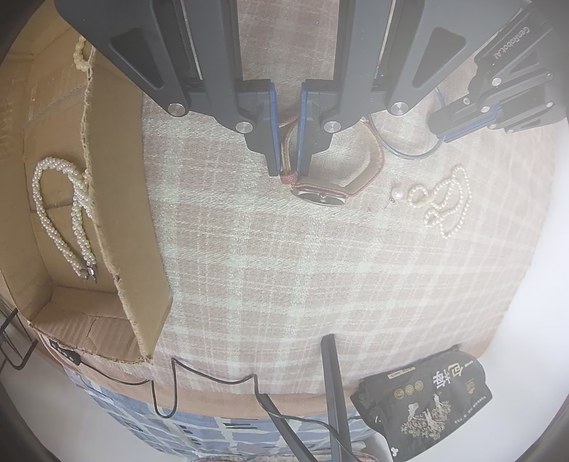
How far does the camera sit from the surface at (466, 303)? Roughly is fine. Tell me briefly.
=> Roughly 216 mm.
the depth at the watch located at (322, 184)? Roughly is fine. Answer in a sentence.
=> The depth is 113 mm.
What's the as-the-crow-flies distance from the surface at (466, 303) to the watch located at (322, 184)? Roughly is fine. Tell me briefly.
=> roughly 283 mm
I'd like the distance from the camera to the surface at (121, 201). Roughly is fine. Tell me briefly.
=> Roughly 78 mm from the viewpoint.
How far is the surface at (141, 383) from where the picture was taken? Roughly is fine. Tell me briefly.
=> Maybe 185 mm.
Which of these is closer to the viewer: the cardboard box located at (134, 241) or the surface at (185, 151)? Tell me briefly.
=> Should be the cardboard box located at (134, 241).
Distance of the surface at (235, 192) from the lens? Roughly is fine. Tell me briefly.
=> Maybe 125 mm.
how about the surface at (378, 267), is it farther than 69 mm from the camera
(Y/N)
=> Y
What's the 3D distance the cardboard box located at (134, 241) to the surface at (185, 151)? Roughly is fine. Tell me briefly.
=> approx 58 mm
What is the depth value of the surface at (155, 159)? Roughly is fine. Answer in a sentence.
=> The camera is 109 mm from the surface at (155, 159).
